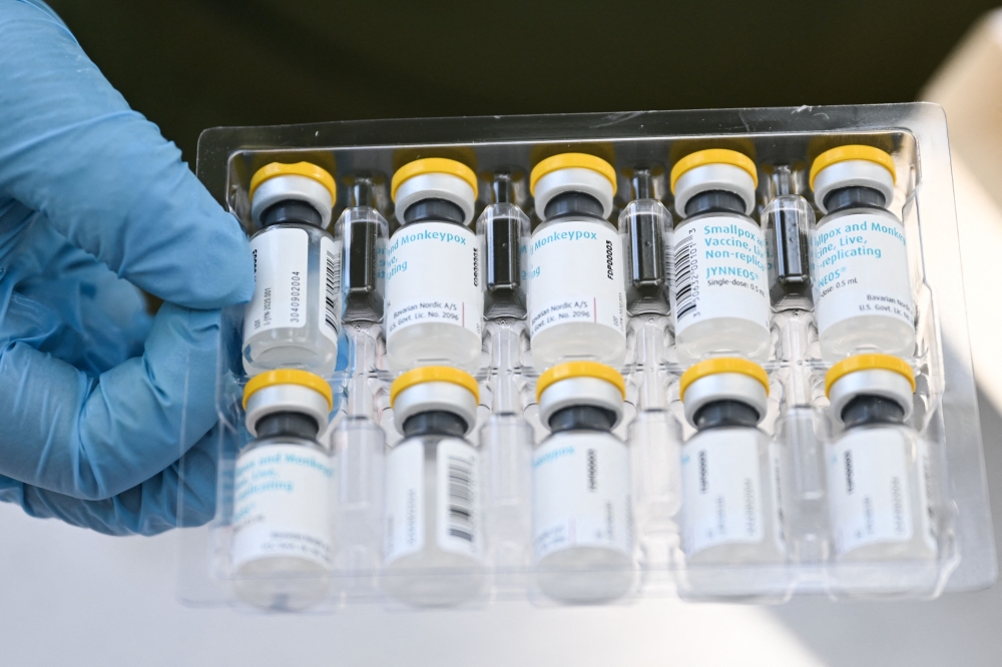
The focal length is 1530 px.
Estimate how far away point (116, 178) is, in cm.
25.2
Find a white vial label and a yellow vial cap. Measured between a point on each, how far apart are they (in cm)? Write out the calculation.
White vial label: at (581, 494), depth ≈ 23.0 cm
Yellow vial cap: at (868, 366), depth ≈ 24.2 cm
Difference across the image ≈ 5.0 cm
Depth difference = 24.2 - 23.0 = 1.2 cm
Distance = √(difference across the image² + depth difference²) = √(5.0² + 1.2²) = 5.1 cm
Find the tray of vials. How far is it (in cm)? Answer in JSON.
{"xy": [593, 363], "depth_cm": 24.4}
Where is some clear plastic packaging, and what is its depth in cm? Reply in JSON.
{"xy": [647, 374], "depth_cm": 25.8}
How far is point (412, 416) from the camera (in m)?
0.245
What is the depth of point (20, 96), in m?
0.255
